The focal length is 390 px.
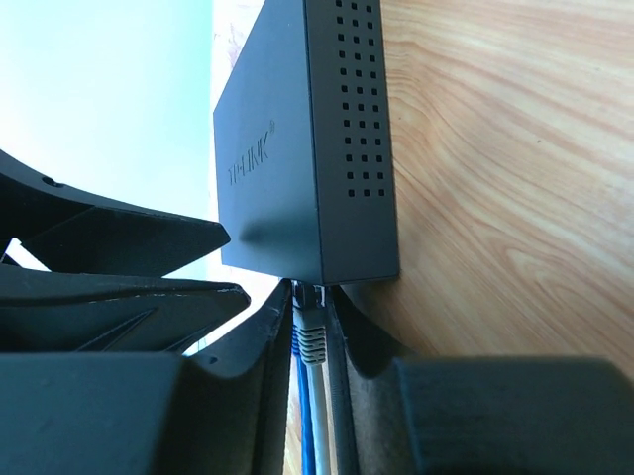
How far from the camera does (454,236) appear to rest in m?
0.093

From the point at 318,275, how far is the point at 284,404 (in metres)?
0.035

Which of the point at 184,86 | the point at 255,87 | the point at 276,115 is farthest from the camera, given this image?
the point at 184,86

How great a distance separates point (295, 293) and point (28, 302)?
0.269 ft

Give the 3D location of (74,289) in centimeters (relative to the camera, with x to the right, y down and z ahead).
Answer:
(-7.8, 1.8, 12.4)

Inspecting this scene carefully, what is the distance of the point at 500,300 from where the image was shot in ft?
0.268

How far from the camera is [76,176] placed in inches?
17.68

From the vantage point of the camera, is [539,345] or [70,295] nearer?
[539,345]

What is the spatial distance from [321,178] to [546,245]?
56 mm

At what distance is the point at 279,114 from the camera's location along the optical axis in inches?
4.99

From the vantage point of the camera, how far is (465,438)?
3.0 cm

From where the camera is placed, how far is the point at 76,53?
38.3 cm

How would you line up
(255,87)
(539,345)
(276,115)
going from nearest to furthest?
(539,345) < (276,115) < (255,87)

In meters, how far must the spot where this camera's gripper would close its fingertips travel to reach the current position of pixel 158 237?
0.085

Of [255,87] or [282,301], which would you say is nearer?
[282,301]

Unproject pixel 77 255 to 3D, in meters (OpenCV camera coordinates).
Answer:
(-0.109, 0.009, 0.176)

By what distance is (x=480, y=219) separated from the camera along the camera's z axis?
0.085 meters

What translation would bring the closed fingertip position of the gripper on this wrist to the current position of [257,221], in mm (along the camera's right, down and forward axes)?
(-22, -26, 12)

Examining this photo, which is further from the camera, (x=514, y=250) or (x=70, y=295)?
(x=70, y=295)

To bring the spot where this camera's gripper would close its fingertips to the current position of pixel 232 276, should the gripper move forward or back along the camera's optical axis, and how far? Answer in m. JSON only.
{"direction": "forward", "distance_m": 0.217}

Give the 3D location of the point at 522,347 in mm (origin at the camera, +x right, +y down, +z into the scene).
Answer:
(43, 23, 77)

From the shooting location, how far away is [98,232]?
0.174m

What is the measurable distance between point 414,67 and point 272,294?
0.079 meters

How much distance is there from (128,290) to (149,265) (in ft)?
0.205

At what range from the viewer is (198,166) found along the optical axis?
19.23 inches

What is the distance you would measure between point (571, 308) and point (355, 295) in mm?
81

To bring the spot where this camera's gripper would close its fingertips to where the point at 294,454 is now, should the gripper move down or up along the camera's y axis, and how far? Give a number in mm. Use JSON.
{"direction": "down", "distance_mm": 107}
